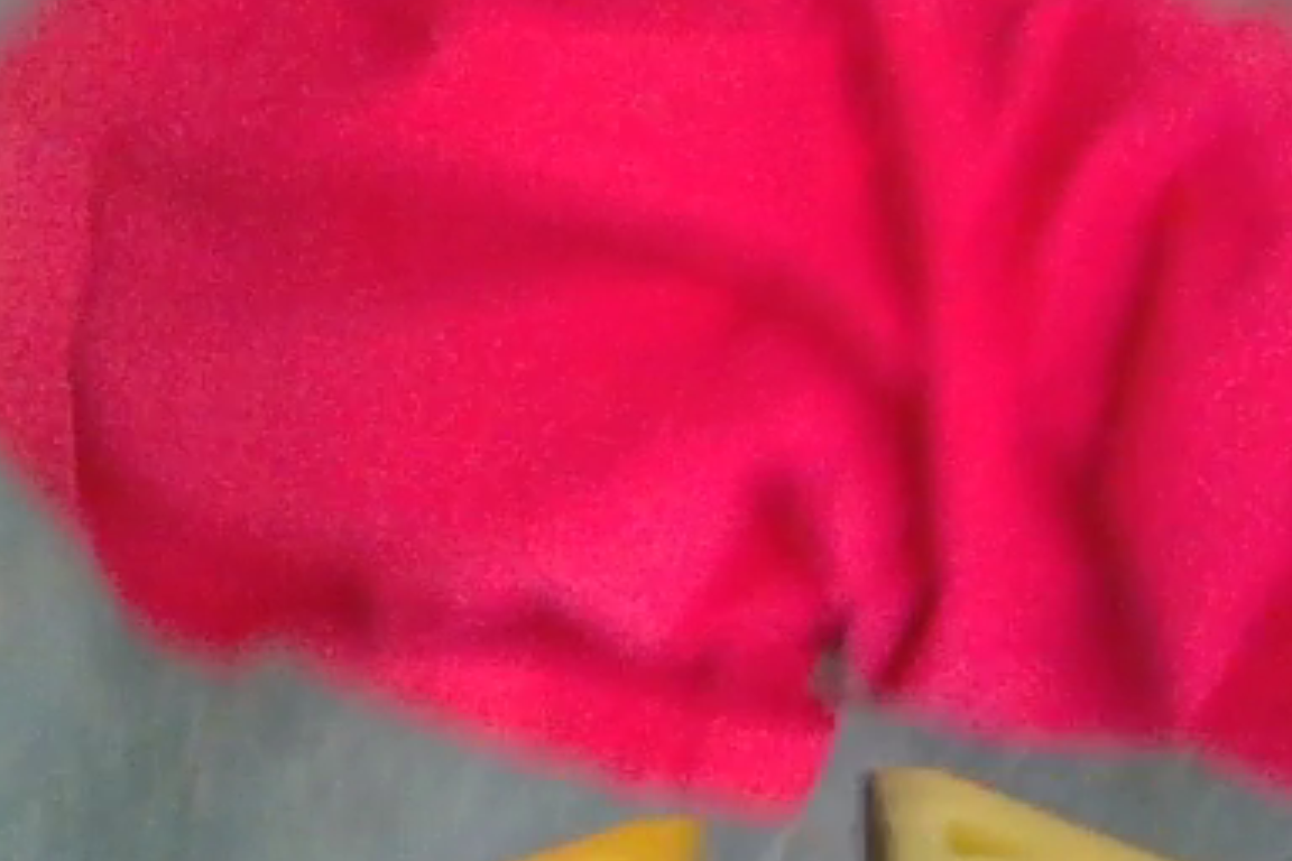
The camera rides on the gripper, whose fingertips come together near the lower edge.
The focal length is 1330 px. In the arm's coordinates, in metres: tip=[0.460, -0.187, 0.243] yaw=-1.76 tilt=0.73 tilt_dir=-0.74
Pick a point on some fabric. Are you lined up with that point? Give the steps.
Fabric: at (553, 280)
Going straight down, the gripper lands at: (378, 653)
Gap right in the picture ≈ 0.030 m
Gap up in the picture ≈ 0.077 m
Picture right, in the arm's axes = (cos(yaw), sin(yaw)) = (cos(-1.76), sin(-1.76)) = (-0.188, -0.982)
Picture up, in the arm's axes = (-sin(yaw), cos(yaw)) = (0.982, -0.188)
Move = gap right × picture right + gap up × picture up = 0.030 × (-0.188, -0.982) + 0.077 × (0.982, -0.188) = (0.070, -0.044) m
Target = tip + move = (0.460, -0.187) + (0.070, -0.044) = (0.530, -0.231) m
Length of the move = √(0.070² + (-0.044)²) = 0.083 m
Lined up (within 0.02 m)? 0.083 ≥ 0.02, so no
